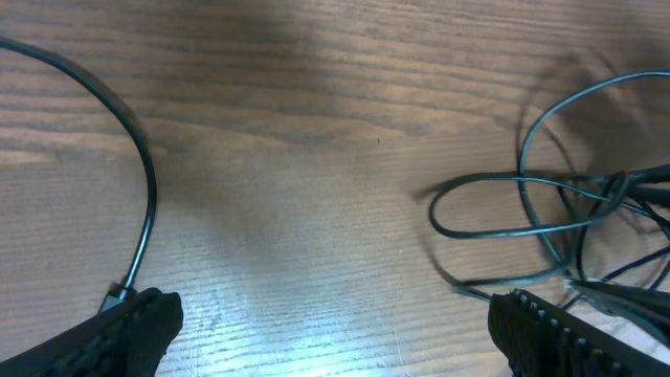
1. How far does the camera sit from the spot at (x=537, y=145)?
28 cm
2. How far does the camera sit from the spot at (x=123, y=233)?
20 cm
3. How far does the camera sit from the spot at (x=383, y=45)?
25 cm
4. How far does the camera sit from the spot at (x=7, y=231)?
18 cm
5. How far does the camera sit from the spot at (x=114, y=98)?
20 cm
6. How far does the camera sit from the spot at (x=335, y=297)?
23 cm
